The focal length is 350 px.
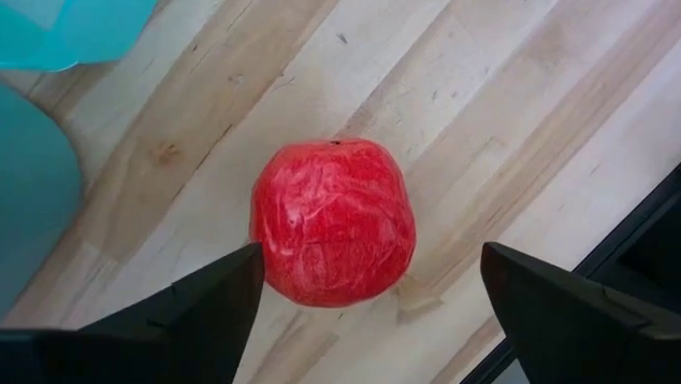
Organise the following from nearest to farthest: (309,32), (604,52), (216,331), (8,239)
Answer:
(216,331)
(8,239)
(309,32)
(604,52)

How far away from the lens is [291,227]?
13.3 centimetres

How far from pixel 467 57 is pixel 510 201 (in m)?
0.094

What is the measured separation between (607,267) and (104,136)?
328 millimetres

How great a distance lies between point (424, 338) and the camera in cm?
23.8

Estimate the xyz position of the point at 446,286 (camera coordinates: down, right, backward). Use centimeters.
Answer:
(6.3, 7.1, -23.0)

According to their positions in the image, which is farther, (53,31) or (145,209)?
(145,209)

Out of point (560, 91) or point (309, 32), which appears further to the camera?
point (560, 91)

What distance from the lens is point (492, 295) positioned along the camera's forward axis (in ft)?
0.330

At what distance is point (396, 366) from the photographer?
0.241m

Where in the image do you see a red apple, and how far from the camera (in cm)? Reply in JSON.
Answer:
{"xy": [332, 223], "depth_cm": 13.2}

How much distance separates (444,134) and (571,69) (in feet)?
0.282

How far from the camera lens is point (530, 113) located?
208mm

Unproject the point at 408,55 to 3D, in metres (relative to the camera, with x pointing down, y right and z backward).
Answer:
(-0.075, 0.038, -0.191)

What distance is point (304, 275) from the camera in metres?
0.136

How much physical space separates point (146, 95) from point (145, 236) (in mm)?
78

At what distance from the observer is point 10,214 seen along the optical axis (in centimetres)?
13.4

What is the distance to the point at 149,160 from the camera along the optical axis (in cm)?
18.9
